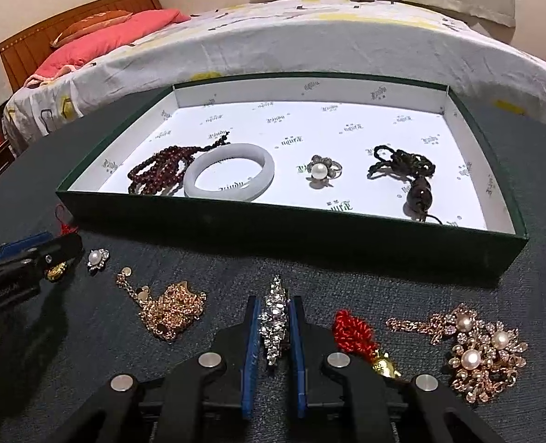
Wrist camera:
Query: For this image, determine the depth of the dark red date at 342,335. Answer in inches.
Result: Not found.
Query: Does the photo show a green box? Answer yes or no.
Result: Yes.
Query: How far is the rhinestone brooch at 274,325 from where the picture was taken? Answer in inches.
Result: 4.5in.
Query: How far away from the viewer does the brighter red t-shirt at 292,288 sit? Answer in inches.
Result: No brighter red t-shirt in view.
